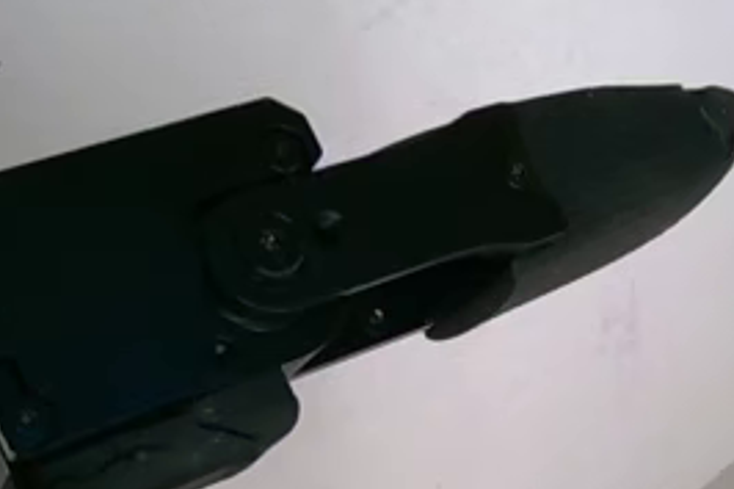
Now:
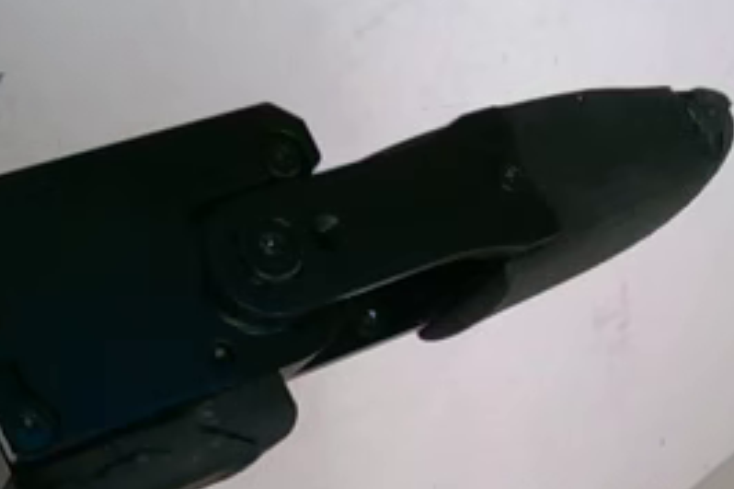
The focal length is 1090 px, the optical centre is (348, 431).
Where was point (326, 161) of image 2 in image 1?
[328, 157]
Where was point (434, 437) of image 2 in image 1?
[439, 436]
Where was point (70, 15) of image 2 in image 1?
[70, 5]
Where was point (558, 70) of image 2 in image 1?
[568, 66]
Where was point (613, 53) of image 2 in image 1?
[624, 50]
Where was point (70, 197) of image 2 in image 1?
on the gripper
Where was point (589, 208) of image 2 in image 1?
[583, 204]
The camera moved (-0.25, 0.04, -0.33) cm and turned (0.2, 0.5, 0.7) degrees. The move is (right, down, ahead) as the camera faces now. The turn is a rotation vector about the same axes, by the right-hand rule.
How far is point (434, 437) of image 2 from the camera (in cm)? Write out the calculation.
Same point in image 1: (439, 436)
Lens distortion: small
Without the rotation = (439, 436) rotated by (-0.2, -0.5, -0.7) degrees = (430, 439)
Shift in x = 430 − 434 = -4 px, too small to triangulate
Estimated depth ≈ 44.0 cm
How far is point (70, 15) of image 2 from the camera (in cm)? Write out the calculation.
Same point in image 1: (70, 5)
Lens distortion: small
Without the rotation = (70, 5) rotated by (-0.2, -0.5, -0.7) degrees = (55, 12)
Shift in x = 55 − 70 = -15 px
Pixels from centre = 55 − 348 = -293 px
Depth = (focal length × move right − pixels from centre × move ahead) ÷ shift = (1090 × (-0.25) − (-293) × (-0.33)) ÷ (-15) = (-272.5 − 96.69) ÷ (-15) = -369.19 ÷ (-15) = 24.6 cm
